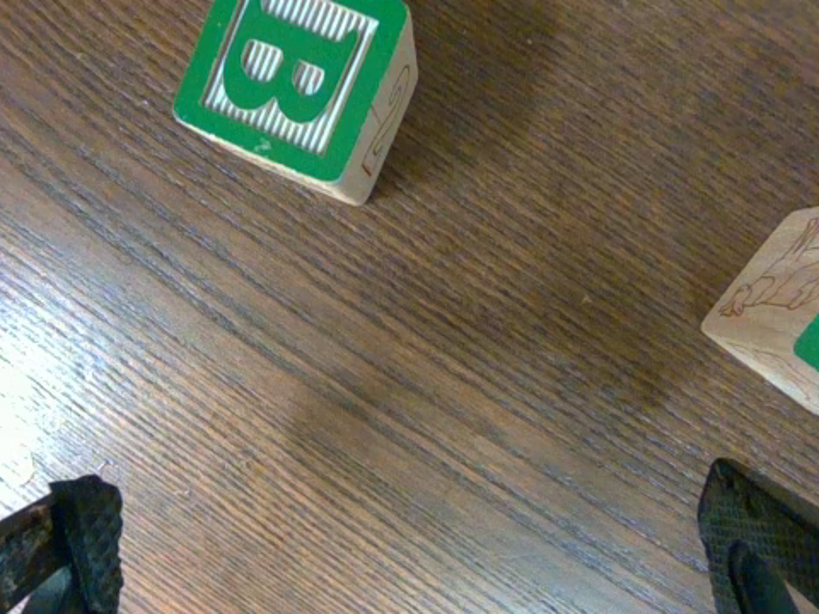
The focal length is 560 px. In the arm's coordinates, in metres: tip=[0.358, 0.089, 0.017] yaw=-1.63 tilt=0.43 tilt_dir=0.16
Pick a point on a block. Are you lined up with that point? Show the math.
Block: pixel (296, 92)
Going straight down, the gripper lands at: (402, 456)
Offset right in the image ≈ -0.015 m
Offset up in the image ≈ 0.069 m
Image right, in the arm's axes = (cos(yaw), sin(yaw)) = (cos(-1.63), sin(-1.63)) = (-0.059, -0.998)
Image up, in the arm's axes = (-sin(yaw), cos(yaw)) = (0.998, -0.059)
Move = offset right · image right + offset up · image up = -0.015 · (-0.059, -0.998) + 0.069 · (0.998, -0.059) = (0.070, 0.011) m
Target = tip + move = (0.358, 0.089) + (0.070, 0.011) = (0.428, 0.100) m
Length of the move = √(0.070² + 0.011²) = 0.071 m
Lined up (within 0.02 m)? 0.071 ≥ 0.02, so no
